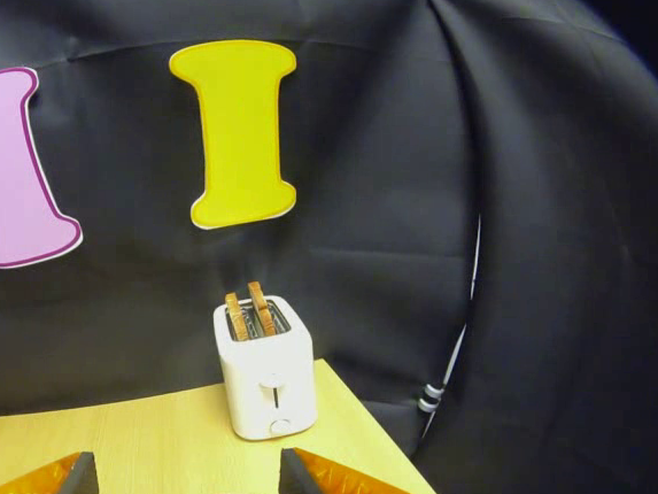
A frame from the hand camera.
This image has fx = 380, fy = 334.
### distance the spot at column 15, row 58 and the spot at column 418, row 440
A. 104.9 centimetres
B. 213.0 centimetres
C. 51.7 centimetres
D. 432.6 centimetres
A

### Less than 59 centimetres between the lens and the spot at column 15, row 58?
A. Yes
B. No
A

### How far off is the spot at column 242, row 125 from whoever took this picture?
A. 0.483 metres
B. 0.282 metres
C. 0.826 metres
A

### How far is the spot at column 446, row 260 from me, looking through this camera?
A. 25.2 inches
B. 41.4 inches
A

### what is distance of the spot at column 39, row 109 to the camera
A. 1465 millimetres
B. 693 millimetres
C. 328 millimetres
C

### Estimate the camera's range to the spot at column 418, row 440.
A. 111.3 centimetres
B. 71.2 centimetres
B

